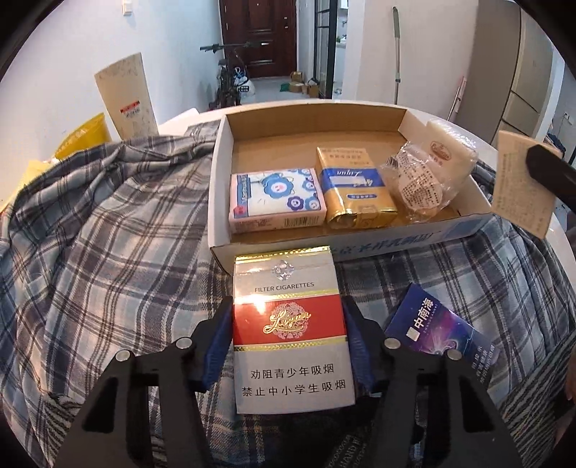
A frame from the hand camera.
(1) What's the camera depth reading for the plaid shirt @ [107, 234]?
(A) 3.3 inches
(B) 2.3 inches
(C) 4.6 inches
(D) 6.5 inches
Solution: (D) 6.5 inches
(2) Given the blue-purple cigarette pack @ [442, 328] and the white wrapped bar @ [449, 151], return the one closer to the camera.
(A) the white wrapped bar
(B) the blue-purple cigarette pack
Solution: (B) the blue-purple cigarette pack
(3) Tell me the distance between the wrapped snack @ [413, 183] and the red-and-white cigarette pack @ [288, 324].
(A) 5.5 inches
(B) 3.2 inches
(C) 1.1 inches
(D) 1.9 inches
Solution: (A) 5.5 inches
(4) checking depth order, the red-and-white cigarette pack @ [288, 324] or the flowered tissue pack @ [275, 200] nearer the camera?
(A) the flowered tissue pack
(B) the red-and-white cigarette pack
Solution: (B) the red-and-white cigarette pack
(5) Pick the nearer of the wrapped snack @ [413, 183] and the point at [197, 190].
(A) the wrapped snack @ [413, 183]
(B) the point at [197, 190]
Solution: (A) the wrapped snack @ [413, 183]
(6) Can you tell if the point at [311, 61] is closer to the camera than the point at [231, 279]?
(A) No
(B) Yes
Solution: (A) No
